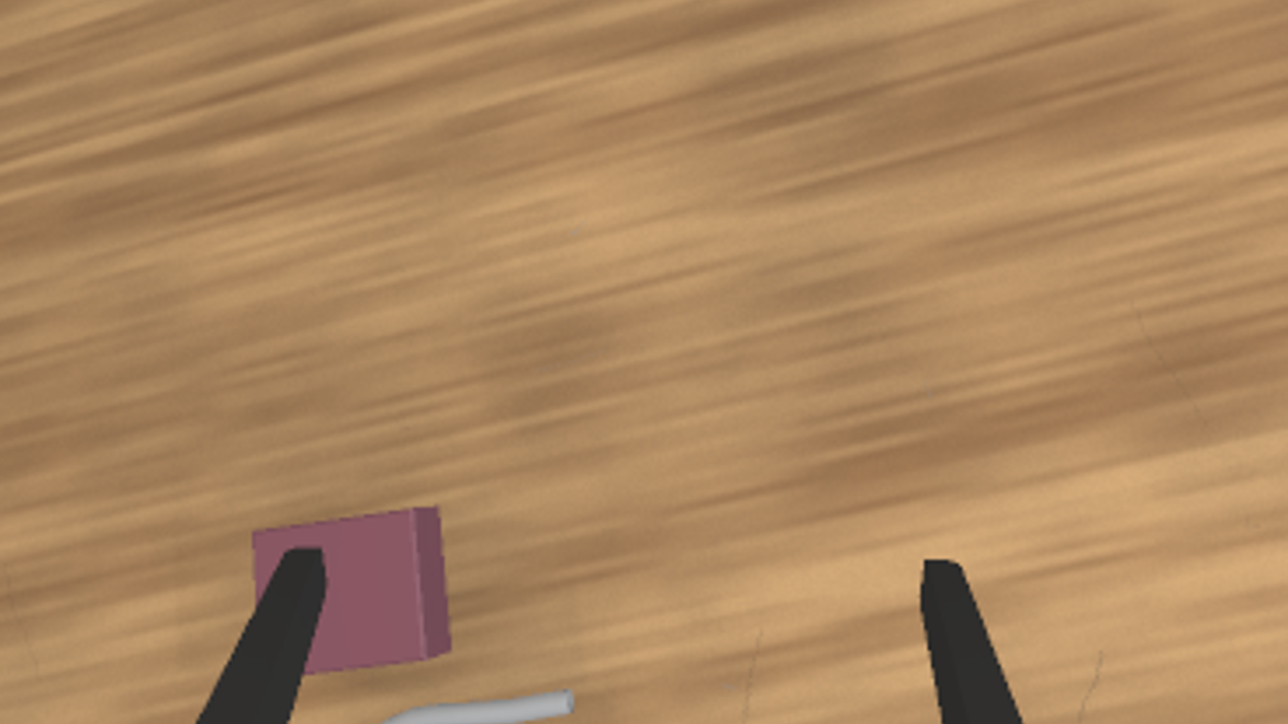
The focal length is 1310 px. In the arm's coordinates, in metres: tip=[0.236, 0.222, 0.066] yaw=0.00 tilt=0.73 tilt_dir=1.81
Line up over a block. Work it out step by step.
Block: pixel (369, 585)
Spot straight below the gripper: (772, 521)
Error right in the image ≈ -0.084 m
Error up in the image ≈ -0.014 m
Image right, in the arm's axes = (cos(yaw), sin(yaw)) = (cos(0.00), sin(0.00)) = (1.000, 0.000)
Image up, in the arm's axes = (-sin(yaw), cos(yaw)) = (0.000, 1.000)
Move = error right × image right + error up × image up = -0.084 × (1.000, 0.000) + (-0.014) × (0.000, 1.000) = (-0.084, -0.014) m
New position = tip + move = (0.236, 0.222) + (-0.084, -0.014) = (0.152, 0.208) m
Distance to move = √((-0.084)² + (-0.014)²) = 0.085 m
Lined up before the move (within 0.02 m)? 0.085 ≥ 0.02, so no
